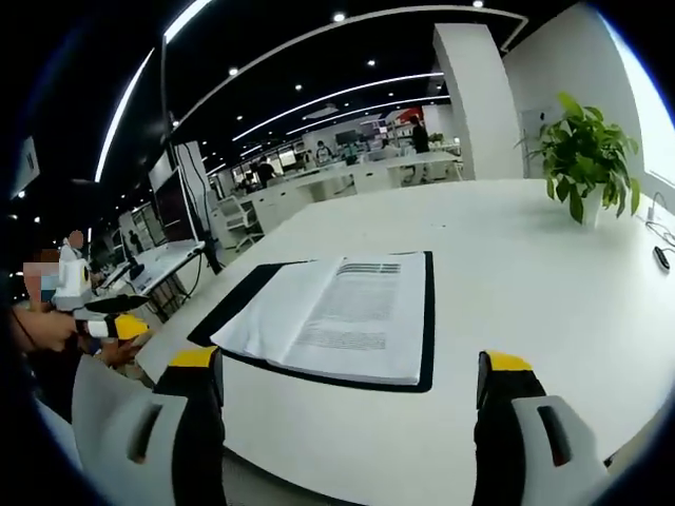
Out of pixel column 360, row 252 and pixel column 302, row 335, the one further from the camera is pixel column 360, row 252.
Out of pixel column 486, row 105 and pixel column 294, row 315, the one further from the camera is pixel column 486, row 105.
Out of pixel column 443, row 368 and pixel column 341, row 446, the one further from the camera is pixel column 443, row 368.
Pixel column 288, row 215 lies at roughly 108.8 inches from the camera.
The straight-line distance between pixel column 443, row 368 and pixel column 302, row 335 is 8.1 inches.
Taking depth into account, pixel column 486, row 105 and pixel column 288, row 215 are 114.0 inches apart.
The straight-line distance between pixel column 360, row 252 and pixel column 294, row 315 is 9.6 inches.
